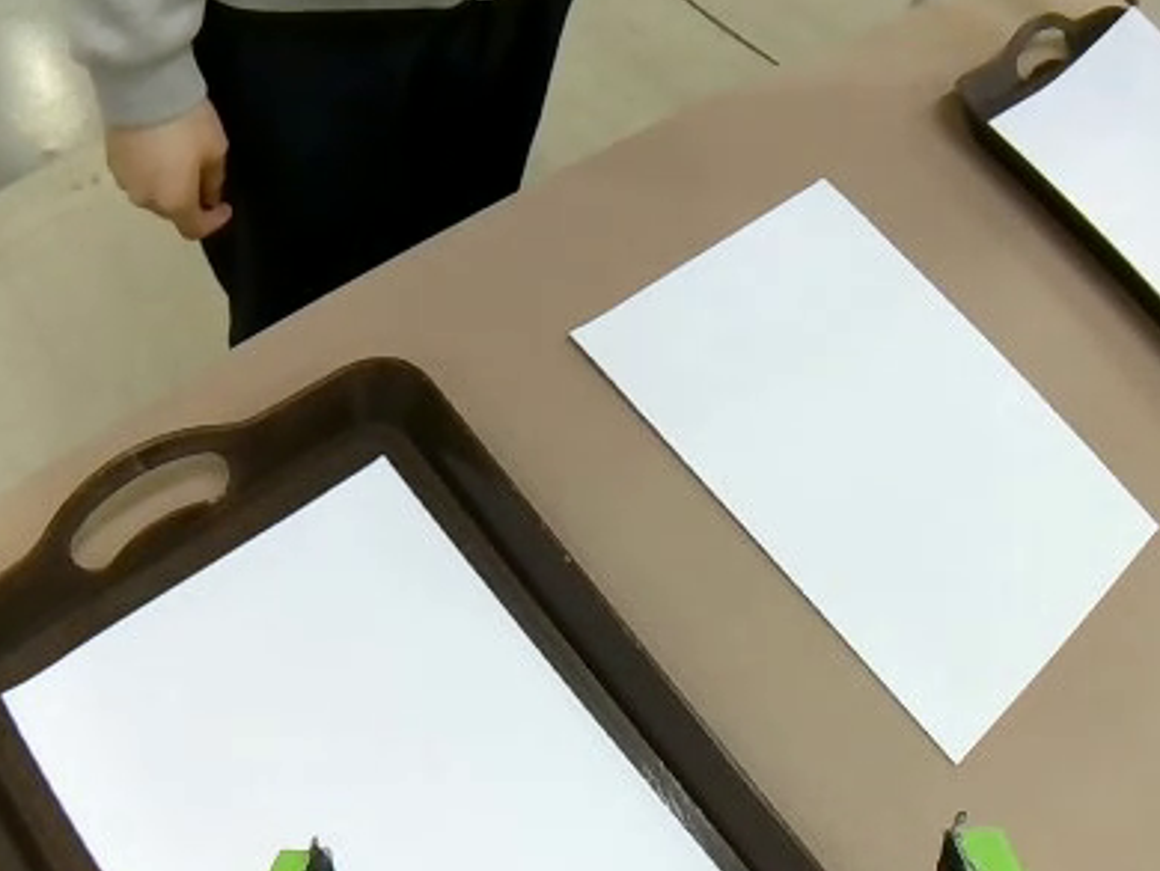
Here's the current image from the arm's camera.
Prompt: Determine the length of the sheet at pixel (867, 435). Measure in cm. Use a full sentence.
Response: The physical length of the sheet at pixel (867, 435) comes to roughly 29.6 cm.

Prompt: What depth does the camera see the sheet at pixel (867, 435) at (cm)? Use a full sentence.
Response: In this image, the depth of the sheet at pixel (867, 435) is roughly 56.9 cm.

